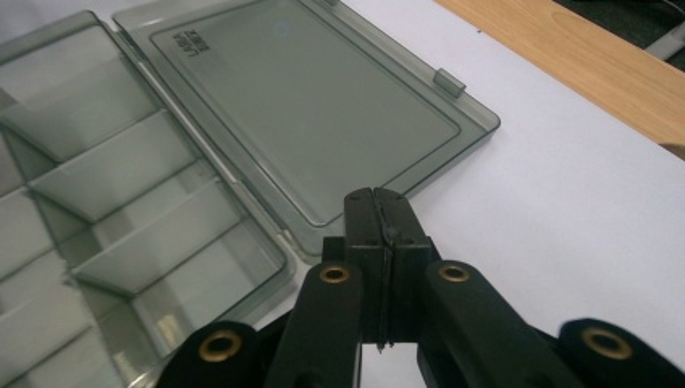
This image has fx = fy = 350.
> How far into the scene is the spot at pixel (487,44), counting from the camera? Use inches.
9.4 in.
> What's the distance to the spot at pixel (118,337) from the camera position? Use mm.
130 mm.
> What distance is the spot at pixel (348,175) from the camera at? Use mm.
192 mm.
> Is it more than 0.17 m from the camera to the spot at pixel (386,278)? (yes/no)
No.
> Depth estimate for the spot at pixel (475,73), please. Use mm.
227 mm.
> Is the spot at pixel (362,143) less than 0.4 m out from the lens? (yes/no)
Yes.
